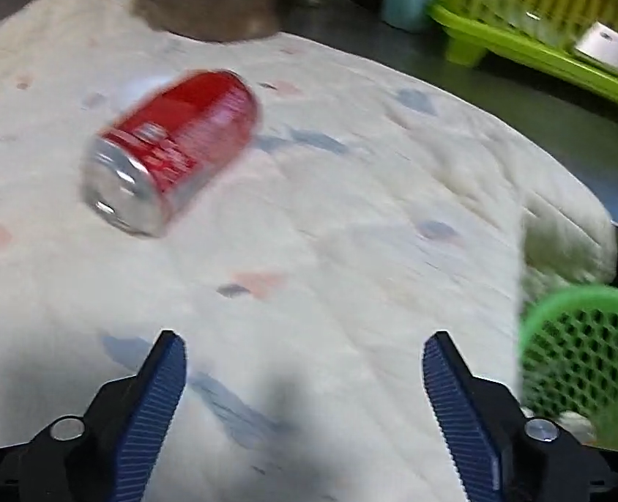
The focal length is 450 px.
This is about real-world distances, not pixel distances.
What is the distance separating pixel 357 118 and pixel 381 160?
0.059m

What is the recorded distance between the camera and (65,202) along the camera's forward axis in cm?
26.7

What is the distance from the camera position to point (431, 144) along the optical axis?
34.3 cm

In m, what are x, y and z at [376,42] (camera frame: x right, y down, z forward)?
(0.085, -0.259, 0.516)

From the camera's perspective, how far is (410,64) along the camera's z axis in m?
0.483

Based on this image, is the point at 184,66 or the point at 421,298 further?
the point at 184,66

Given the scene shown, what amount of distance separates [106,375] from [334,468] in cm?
11.5

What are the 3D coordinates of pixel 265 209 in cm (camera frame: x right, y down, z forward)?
(-2.7, -2.6, 28.4)

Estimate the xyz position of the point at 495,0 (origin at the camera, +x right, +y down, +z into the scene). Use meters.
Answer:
(0.217, -0.285, 0.429)

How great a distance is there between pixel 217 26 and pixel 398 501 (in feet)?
1.504

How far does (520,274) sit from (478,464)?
23.5 cm

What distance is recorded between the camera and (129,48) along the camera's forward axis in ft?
1.400

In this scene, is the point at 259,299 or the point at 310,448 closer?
the point at 310,448

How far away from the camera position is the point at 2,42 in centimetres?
35.2

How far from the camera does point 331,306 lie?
0.240m

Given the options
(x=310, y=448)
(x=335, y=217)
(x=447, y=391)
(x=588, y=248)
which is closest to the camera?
(x=447, y=391)

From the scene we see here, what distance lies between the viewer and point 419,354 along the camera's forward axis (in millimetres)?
226

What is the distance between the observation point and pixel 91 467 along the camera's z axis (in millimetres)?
70

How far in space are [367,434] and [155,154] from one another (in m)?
0.173

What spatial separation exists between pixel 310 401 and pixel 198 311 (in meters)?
0.074

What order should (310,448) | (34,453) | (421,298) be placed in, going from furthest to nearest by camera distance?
(421,298)
(310,448)
(34,453)

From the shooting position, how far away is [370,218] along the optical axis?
287mm

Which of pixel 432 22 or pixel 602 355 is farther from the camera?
pixel 432 22
